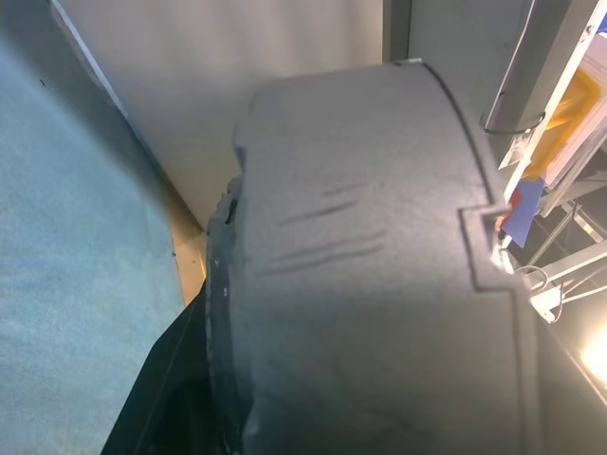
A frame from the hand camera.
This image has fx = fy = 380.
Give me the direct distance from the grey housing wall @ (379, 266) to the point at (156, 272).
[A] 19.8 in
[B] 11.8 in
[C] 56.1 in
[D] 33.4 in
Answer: A
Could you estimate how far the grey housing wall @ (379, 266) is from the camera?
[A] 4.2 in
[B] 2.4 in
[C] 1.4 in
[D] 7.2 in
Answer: B
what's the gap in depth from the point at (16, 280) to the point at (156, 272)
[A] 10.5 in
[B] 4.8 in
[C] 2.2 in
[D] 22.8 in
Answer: A
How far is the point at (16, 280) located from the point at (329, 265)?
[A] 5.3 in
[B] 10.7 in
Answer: B
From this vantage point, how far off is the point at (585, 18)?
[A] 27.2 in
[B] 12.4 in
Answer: B
